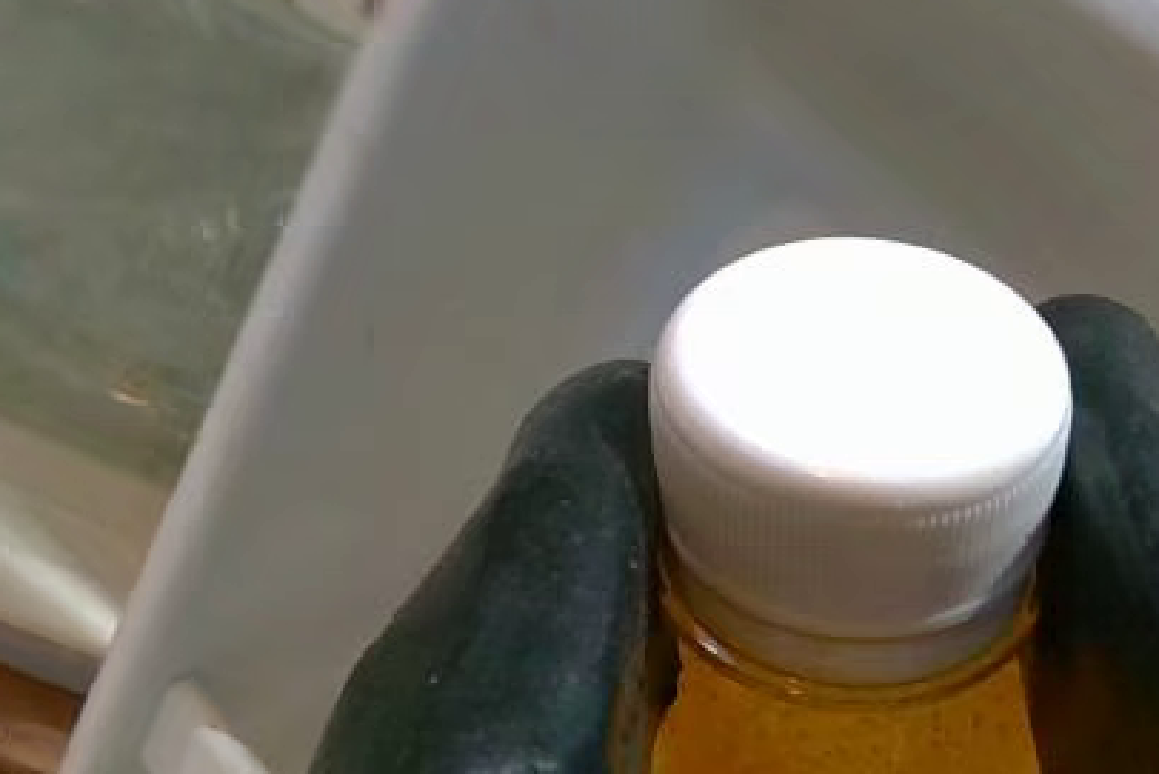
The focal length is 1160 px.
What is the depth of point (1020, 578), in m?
0.074
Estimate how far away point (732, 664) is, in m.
0.076
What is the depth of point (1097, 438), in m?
0.074
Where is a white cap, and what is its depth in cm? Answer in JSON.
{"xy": [857, 392], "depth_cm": 7.3}
